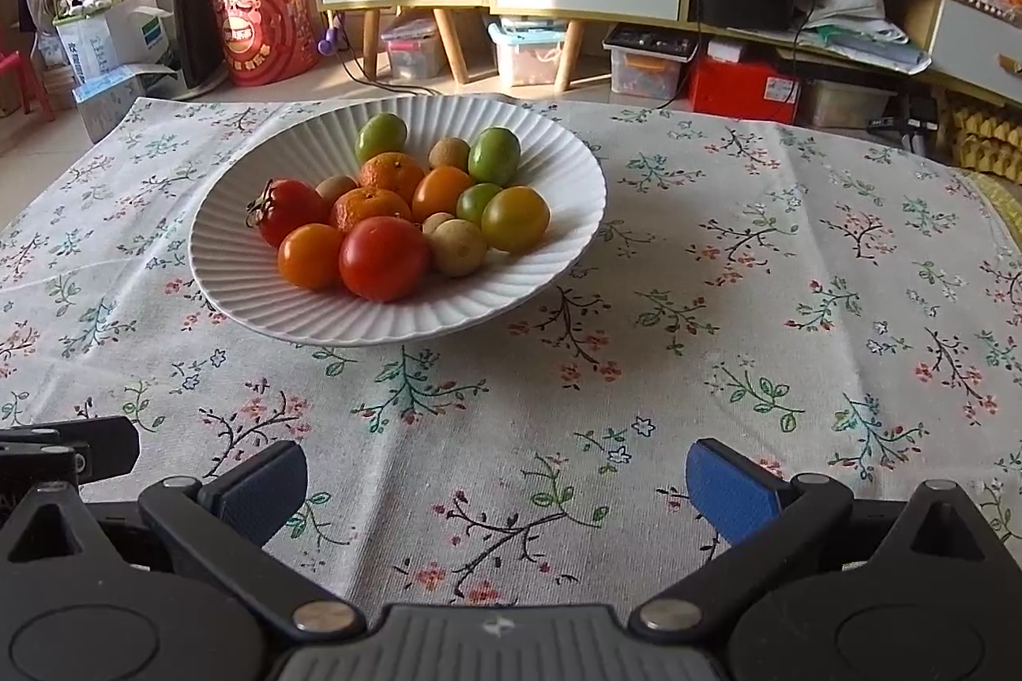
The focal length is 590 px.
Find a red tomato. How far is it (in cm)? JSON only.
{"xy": [384, 257], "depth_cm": 24.0}
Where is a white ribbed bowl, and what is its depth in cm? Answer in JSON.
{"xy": [234, 265], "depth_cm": 25.8}
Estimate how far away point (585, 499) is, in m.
0.203
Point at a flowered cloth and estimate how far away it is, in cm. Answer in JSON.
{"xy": [805, 300], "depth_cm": 26.6}
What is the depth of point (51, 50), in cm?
124.6
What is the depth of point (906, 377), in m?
0.224
